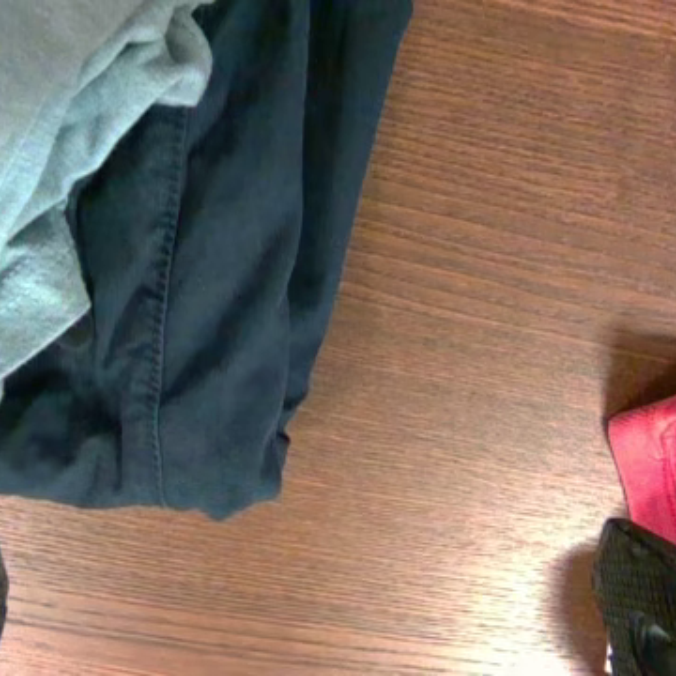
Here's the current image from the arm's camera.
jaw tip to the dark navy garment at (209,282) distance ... 4 inches
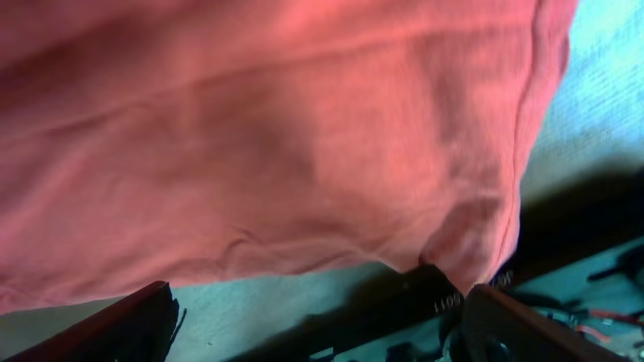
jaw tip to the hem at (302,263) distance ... 4 inches
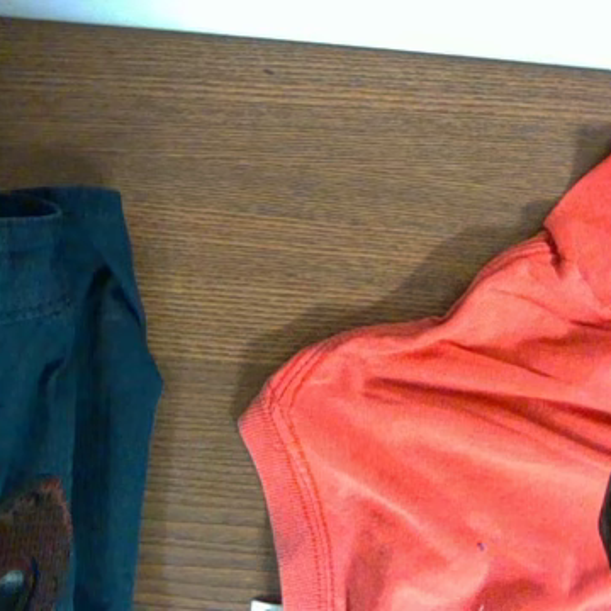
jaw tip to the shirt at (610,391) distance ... 7 inches
